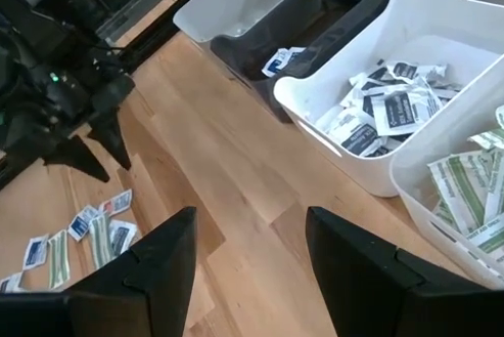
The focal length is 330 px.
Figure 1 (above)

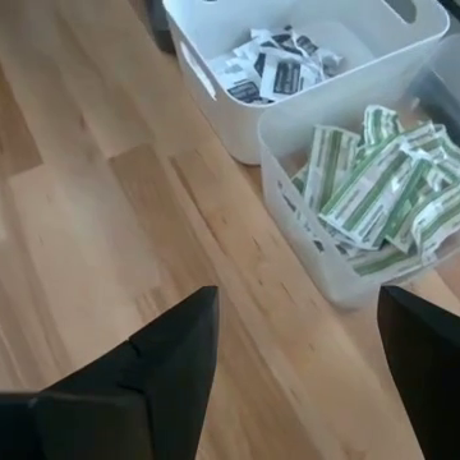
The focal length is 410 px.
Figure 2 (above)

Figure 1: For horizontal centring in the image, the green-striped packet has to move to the left.
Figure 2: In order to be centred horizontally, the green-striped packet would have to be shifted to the left.
